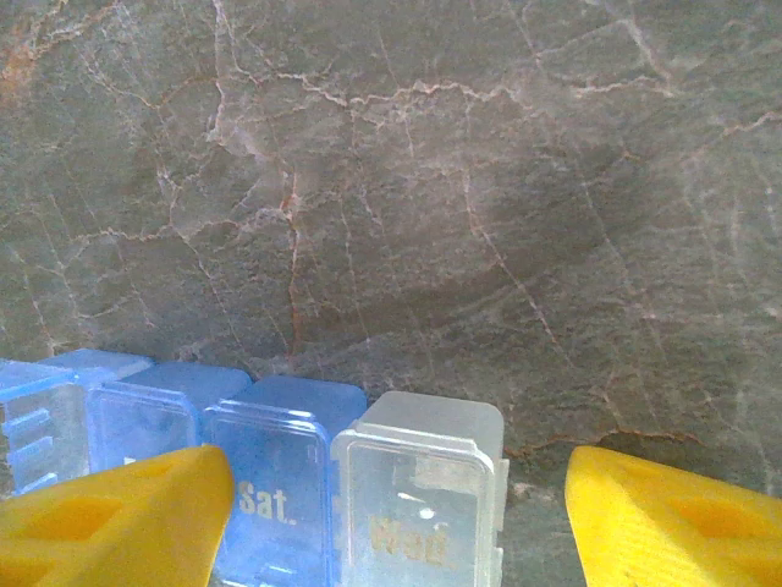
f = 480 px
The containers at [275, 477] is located 2 cm from the end effector's fingertips.
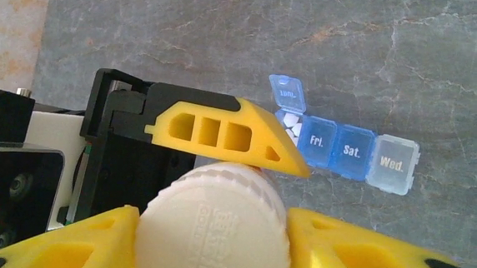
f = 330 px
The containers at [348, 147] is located 19 cm from the end effector's fingertips.
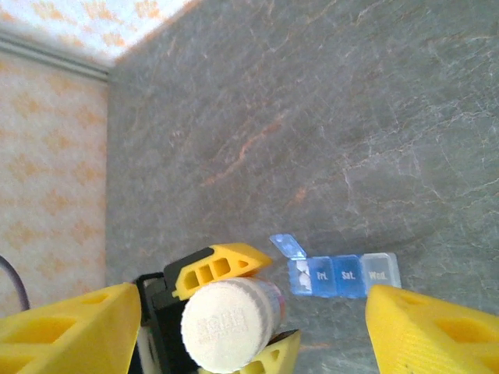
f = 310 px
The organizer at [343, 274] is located 23 cm from the end effector's fingertips.
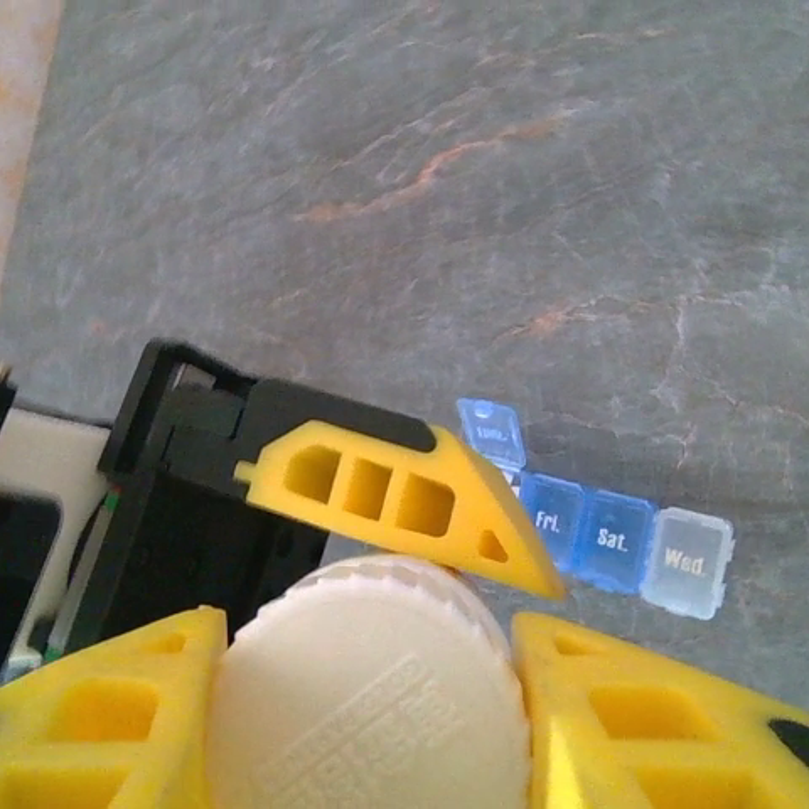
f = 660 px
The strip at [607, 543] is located 21 cm from the end effector's fingertips.
